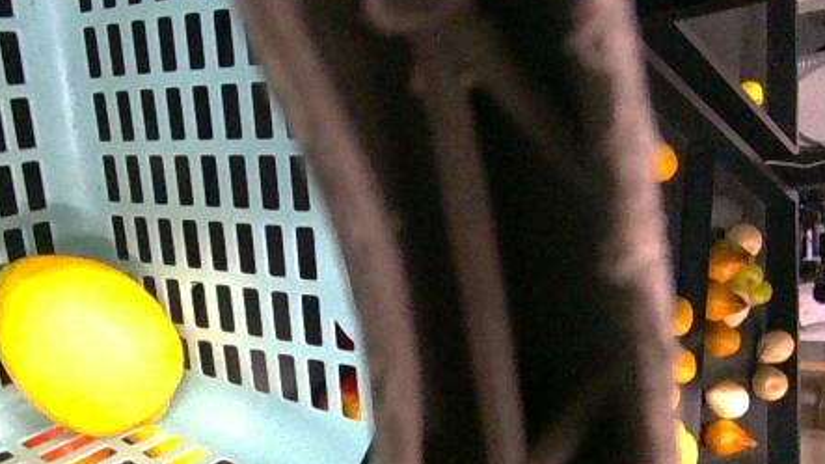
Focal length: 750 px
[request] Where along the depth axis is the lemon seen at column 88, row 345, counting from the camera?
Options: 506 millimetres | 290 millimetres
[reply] 290 millimetres
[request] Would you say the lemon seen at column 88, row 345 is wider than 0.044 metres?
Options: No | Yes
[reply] Yes
